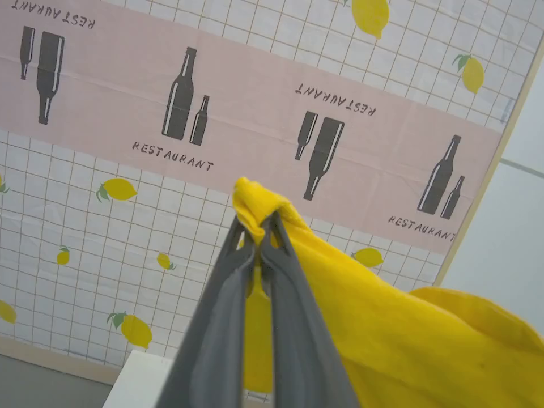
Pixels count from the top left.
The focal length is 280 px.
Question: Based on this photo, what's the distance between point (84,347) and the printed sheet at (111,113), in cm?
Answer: Around 61.3 centimeters.

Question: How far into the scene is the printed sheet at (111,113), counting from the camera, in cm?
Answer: It's roughly 55.2 centimeters from the lens.

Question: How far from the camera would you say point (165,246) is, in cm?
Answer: Looks like 64.3 centimeters.

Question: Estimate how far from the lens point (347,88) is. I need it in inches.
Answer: 23.6 inches, roughly.

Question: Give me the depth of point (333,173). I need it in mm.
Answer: I'd say 644 millimeters.

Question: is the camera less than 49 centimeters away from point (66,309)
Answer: No

